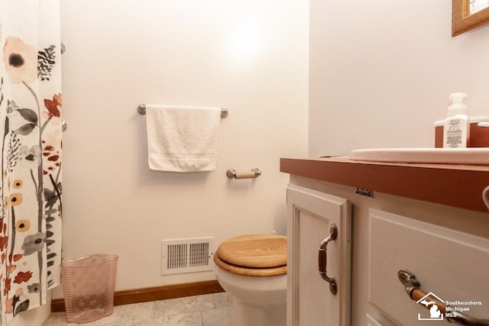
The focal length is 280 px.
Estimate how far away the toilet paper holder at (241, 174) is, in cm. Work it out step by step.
Endpoints: (226, 174), (261, 173)
True size ≈ 20.7 cm
Size in the image = √((261 − 226)² + (174 − 173)²) = 35 px
Distance from the camera = focal length × true size ÷ size in the image = 280 × 20.7 ÷ 35 = 165.6 cm
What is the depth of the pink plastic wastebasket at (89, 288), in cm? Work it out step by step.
Endpoints: (89, 254), (89, 322)
True size ≈ 33.9 cm
Size in the image = 322 − 254 = 68 px
Distance from the camera = focal length × true size ÷ size in the image = 280 × 33.9 ÷ 68 = 139.6 cm
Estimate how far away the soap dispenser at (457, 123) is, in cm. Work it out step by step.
Endpoints: (456, 92), (455, 148)
True size ≈ 14.0 cm
Size in the image = √((456 − 455)² + (148 − 92)²) = 56 px
Distance from the camera = focal length × true size ÷ size in the image = 280 × 14.0 ÷ 56 = 70.0 cm
